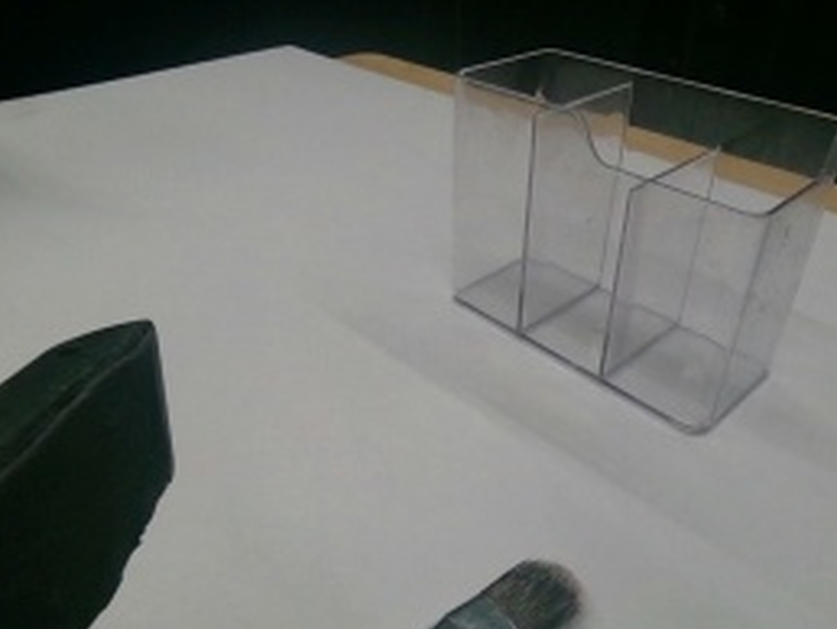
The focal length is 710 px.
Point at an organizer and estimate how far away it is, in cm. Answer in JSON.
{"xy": [582, 248], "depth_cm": 25.0}
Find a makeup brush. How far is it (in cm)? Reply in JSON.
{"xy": [527, 604], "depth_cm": 18.3}
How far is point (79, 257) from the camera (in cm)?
34.7
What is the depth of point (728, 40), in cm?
162.1
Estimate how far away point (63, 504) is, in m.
0.060
